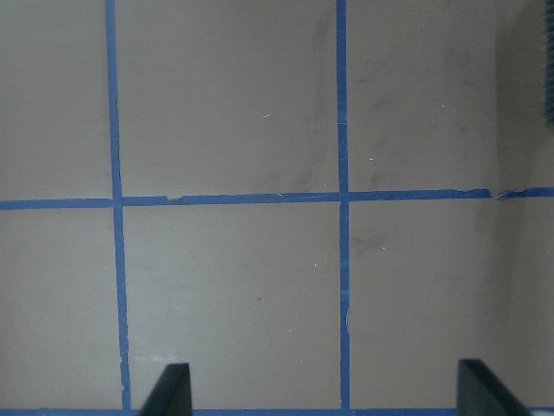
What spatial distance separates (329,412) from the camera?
18.85 inches

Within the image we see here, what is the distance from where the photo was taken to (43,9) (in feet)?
1.543

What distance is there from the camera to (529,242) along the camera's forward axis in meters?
0.452

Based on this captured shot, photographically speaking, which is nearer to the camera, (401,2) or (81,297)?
(401,2)

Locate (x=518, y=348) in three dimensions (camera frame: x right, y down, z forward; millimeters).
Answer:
(259, 151, 460)

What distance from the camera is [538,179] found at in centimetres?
44.8

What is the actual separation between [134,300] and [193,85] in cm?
24.1

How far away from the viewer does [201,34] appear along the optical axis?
1.513 feet

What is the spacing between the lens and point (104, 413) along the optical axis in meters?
0.496

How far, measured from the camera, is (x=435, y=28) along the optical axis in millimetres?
445

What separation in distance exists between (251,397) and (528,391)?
11.85 inches

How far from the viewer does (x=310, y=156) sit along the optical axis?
1.515 feet

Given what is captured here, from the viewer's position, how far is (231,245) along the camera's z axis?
474 mm

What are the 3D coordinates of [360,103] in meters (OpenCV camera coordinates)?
(0.087, -0.108, 0.455)

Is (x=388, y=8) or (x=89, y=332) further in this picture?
(x=89, y=332)

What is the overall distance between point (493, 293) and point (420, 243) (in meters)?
0.095

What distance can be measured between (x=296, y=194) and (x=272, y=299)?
117 millimetres

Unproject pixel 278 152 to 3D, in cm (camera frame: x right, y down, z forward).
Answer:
(0.2, -5.8, 46.4)

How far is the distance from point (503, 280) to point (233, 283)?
28.7 centimetres
